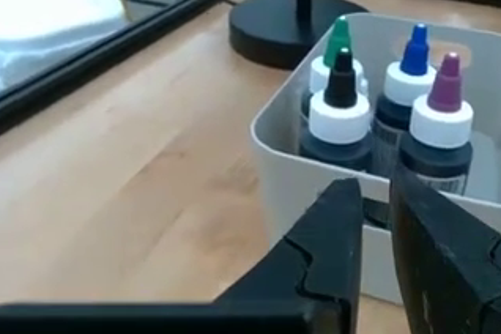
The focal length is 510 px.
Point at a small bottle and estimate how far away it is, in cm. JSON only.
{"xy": [437, 152], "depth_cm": 23.3}
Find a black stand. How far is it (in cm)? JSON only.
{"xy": [279, 25], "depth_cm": 50.3}
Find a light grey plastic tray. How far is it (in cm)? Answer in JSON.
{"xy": [300, 181], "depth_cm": 23.1}
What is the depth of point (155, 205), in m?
0.311
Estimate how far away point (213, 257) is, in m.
0.278
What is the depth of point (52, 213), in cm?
30.0
